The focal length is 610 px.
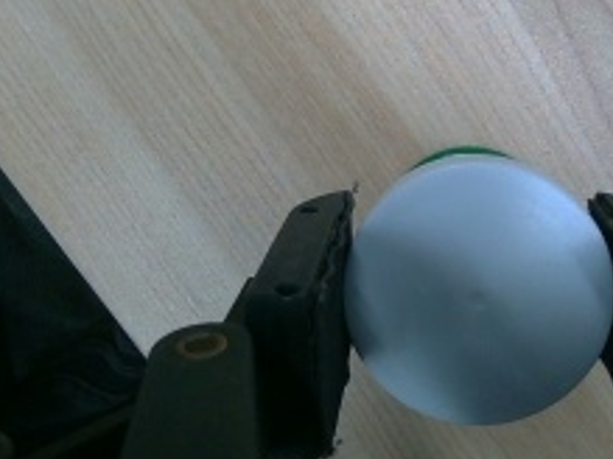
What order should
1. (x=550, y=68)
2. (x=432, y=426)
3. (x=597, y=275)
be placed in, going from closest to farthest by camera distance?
(x=597, y=275), (x=550, y=68), (x=432, y=426)

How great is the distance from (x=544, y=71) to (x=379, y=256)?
0.07 meters

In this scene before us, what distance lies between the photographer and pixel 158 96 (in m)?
0.15

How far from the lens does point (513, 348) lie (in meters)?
0.08

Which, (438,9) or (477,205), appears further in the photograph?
(438,9)

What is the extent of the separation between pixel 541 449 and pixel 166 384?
10.9cm

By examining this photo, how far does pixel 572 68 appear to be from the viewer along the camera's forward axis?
0.410 feet

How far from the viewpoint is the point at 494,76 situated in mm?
129

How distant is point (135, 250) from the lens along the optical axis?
0.513 feet

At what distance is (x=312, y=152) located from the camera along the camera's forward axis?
14.2 centimetres

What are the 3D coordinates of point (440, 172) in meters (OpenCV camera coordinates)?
(0.018, -0.008, 0.081)

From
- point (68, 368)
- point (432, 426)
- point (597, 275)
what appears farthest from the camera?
point (68, 368)

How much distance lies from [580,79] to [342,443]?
10.3cm

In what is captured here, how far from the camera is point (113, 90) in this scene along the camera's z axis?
151 mm

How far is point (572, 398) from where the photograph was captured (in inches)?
5.40

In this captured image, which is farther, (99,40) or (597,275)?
(99,40)

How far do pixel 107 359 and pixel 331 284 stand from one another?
19.4cm

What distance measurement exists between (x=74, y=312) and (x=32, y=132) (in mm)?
117

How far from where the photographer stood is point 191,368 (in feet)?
0.23

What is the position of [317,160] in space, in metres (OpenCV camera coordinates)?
(0.003, -0.016, 0.142)

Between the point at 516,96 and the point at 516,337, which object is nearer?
the point at 516,337

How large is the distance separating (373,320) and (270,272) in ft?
0.05

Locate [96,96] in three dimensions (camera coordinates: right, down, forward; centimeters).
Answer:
(-4.8, -3.1, 15.2)
